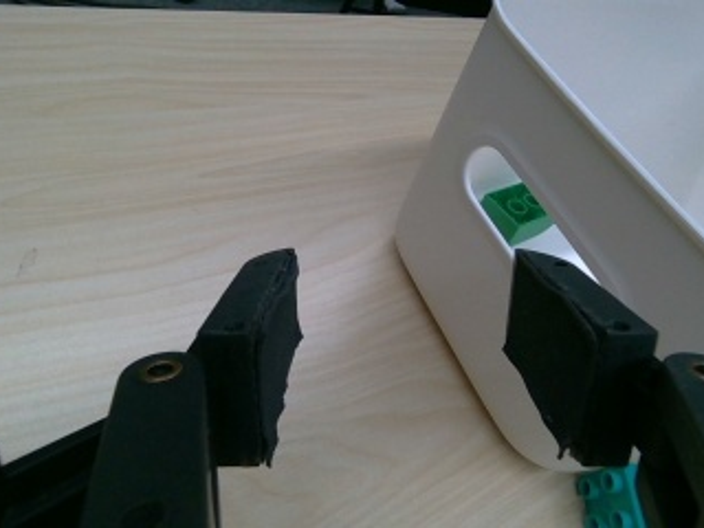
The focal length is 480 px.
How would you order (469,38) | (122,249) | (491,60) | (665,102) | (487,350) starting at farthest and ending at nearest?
(469,38), (665,102), (122,249), (487,350), (491,60)

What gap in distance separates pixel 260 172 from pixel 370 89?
5.30 inches

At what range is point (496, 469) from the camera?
227 mm

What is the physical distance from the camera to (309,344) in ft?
0.79

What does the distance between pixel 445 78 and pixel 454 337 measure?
26.9 cm

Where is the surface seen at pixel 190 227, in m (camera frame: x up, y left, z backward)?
(0.020, 0.088, -0.264)

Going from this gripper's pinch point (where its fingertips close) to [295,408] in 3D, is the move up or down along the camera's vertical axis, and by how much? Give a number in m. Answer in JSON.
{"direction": "down", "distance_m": 0.059}

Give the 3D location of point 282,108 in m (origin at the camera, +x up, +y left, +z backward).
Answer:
(0.110, 0.049, -0.339)

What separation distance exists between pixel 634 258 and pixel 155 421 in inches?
5.41

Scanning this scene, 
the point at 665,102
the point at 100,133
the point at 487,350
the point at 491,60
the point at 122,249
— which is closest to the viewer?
the point at 491,60

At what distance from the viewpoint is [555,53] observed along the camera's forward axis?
23.9 centimetres

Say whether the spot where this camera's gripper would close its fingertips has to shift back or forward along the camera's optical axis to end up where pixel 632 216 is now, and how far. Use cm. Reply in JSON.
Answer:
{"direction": "forward", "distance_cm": 2.5}

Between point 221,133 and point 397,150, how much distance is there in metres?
0.12

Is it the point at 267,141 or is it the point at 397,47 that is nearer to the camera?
the point at 267,141

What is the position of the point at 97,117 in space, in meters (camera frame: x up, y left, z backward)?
(0.089, 0.154, -0.293)

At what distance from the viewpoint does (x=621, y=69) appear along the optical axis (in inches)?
10.92

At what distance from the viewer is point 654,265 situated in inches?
5.33

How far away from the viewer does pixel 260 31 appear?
0.39m

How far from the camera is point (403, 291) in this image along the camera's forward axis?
0.899 ft

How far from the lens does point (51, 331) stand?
215mm

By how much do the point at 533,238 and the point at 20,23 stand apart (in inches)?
14.63

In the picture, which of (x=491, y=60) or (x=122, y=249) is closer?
(x=491, y=60)

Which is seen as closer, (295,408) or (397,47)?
(295,408)

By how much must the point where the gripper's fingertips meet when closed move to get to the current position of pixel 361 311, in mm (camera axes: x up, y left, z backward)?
(-18, 7, -147)

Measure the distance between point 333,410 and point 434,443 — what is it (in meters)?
0.05

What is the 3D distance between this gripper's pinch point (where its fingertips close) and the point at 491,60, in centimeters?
11.2

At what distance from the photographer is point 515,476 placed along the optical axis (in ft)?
0.75
